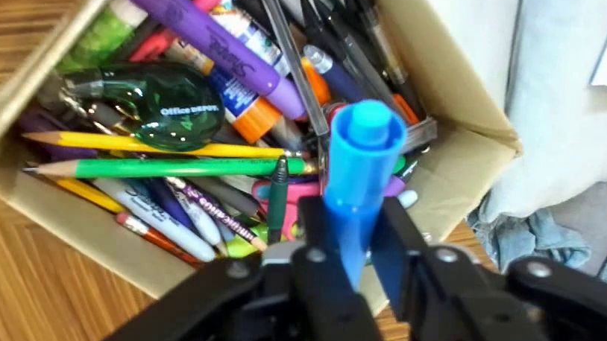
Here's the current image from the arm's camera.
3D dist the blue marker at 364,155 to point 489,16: 28.4 in.
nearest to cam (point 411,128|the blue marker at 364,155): The blue marker at 364,155.
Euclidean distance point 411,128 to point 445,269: 9.7 in.
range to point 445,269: 5.0 in.
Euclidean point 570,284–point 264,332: 2.6 in.
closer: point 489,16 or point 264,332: Point 264,332.
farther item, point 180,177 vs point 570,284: Point 180,177.
